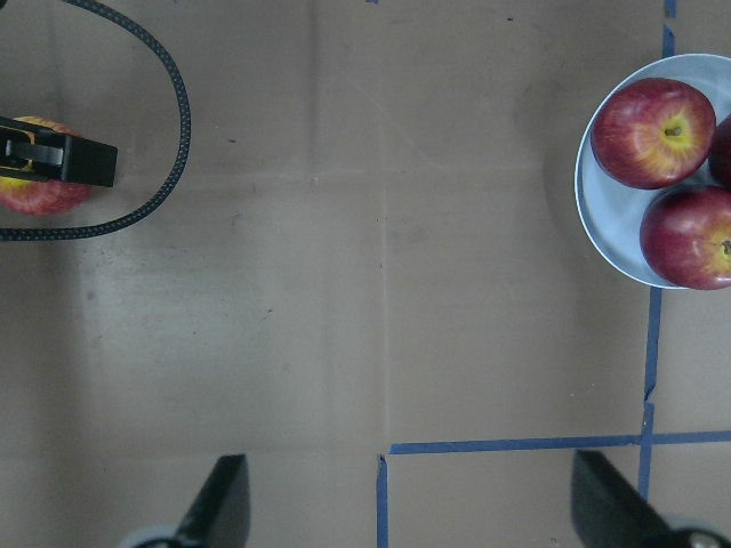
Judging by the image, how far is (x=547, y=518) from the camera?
492mm

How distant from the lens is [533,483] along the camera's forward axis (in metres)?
0.486

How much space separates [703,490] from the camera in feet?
1.615

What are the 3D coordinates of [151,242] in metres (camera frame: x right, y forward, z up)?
(-0.179, 0.440, 0.028)

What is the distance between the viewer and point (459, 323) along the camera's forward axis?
1.505 feet

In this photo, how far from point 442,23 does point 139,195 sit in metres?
0.280

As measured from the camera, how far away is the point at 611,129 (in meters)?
0.380

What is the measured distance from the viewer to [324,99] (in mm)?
426

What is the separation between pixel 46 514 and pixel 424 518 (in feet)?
1.124

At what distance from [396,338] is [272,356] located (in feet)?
0.357

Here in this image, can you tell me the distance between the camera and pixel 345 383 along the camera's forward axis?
465 millimetres

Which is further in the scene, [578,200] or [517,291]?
[517,291]

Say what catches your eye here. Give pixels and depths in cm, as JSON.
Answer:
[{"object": "plate", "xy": [605, 228], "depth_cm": 44.2}]

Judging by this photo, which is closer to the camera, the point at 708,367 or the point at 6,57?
the point at 6,57

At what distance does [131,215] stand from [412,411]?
0.292 m

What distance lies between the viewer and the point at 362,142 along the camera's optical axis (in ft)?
1.417

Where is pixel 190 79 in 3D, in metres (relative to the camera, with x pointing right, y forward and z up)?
(-0.140, 0.420, 0.156)
